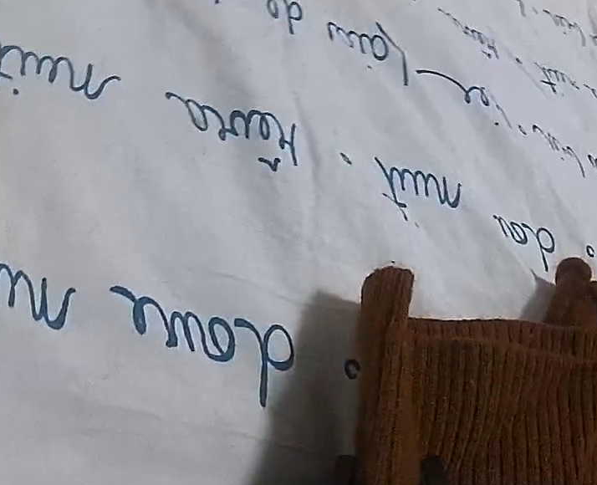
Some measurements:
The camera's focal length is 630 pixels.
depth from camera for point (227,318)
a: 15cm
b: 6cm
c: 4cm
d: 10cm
a
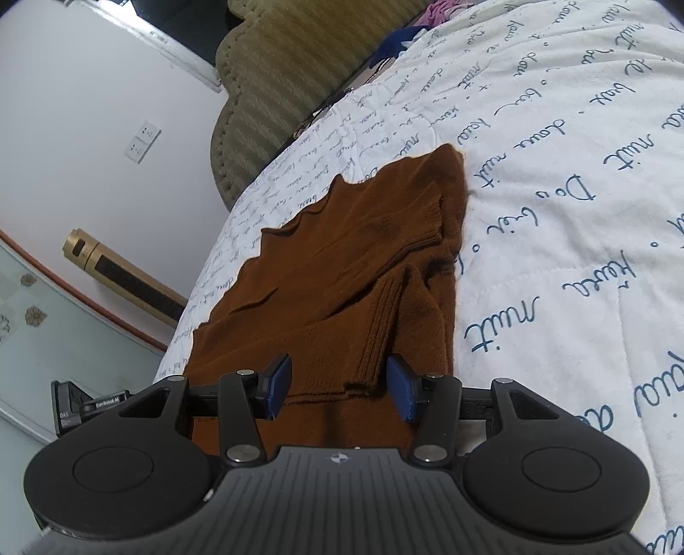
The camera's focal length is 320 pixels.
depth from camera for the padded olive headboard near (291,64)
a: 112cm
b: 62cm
a
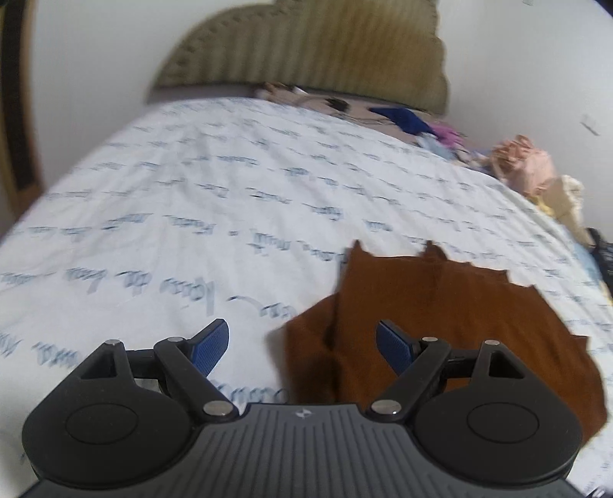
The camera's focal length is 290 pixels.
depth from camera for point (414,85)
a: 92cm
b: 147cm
b
